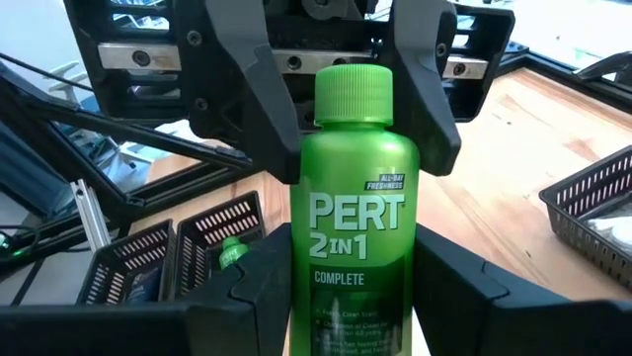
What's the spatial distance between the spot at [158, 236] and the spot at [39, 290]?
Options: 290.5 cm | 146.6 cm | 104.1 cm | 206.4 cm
206.4 cm

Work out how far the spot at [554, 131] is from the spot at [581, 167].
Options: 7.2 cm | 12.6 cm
7.2 cm

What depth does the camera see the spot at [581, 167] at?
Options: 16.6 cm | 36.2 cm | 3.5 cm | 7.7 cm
36.2 cm

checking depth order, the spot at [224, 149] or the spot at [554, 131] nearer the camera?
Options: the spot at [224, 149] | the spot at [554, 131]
the spot at [554, 131]

